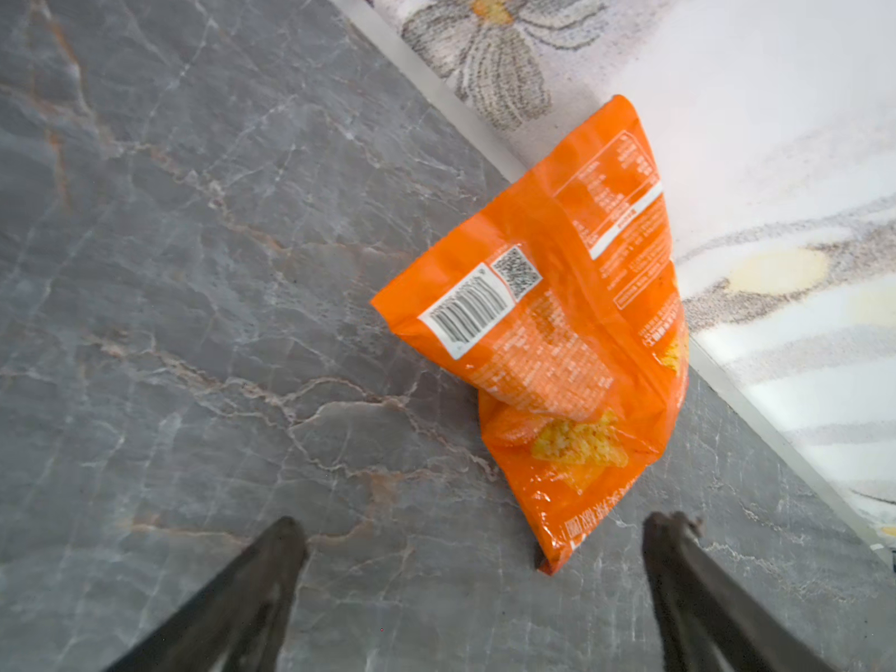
Relative to the hand, does the orange packet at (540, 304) fall on the left or right?
(A) right
(B) left
-> A
If we only count the gripper's forward direction, how far is the orange packet from the fingertips?
(A) 3.5 centimeters
(B) 6.0 centimeters
-> B
